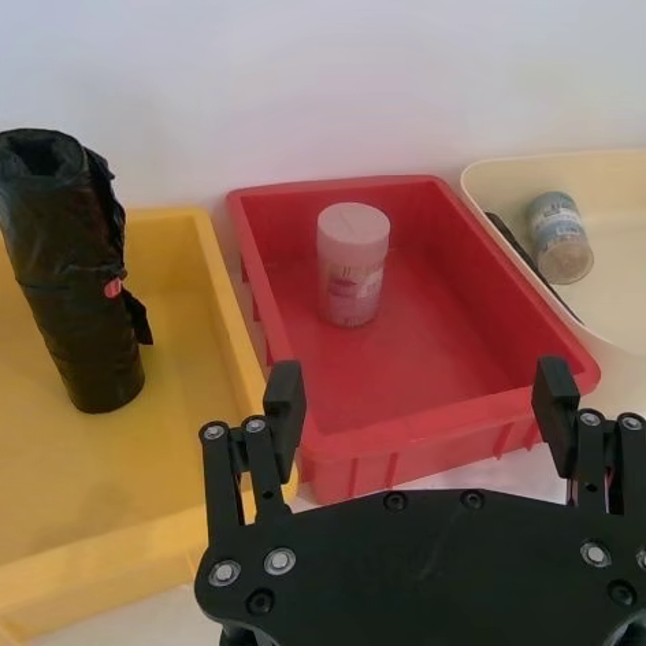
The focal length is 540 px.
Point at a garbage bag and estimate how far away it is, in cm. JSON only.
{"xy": [59, 215], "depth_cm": 23.7}
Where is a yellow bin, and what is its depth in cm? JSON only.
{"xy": [86, 509], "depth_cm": 28.5}
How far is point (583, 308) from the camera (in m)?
0.469
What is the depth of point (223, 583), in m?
0.098
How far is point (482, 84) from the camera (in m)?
0.439
